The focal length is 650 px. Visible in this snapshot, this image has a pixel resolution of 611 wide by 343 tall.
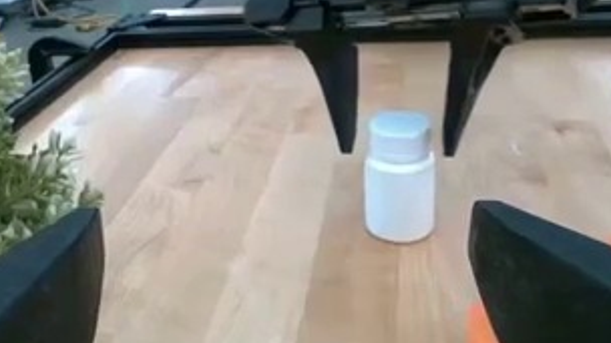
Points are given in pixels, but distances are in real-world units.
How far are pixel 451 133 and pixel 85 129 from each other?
1.123 ft

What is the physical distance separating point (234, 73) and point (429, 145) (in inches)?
13.37

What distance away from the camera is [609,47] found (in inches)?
26.17

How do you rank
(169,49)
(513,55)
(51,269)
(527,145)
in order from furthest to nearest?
(169,49) → (513,55) → (527,145) → (51,269)

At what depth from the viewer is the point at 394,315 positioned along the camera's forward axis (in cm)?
34.8

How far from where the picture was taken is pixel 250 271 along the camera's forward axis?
385 millimetres

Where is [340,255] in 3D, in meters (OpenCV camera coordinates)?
(0.019, 0.049, 0.393)

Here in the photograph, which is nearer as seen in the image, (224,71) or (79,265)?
(79,265)

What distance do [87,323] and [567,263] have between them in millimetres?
66

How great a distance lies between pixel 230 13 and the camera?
81.1cm

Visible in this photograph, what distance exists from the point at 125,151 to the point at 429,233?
0.845ft

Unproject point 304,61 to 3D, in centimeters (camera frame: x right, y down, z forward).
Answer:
(-0.2, -11.7, 68.8)

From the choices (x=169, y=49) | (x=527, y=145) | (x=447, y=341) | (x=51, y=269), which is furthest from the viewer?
(x=169, y=49)

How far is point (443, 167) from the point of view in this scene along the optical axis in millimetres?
477

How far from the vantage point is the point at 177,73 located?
27.08 inches

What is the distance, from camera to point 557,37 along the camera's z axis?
69.7 centimetres

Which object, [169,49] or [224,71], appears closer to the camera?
[224,71]

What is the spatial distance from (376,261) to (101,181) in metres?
0.222

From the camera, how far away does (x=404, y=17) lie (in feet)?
1.166

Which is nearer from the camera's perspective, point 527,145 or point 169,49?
point 527,145

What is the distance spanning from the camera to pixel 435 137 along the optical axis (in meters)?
0.517

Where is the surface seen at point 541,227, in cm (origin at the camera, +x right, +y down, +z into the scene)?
(3.3, 0.8, 9.8)

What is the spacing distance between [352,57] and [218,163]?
0.155 metres
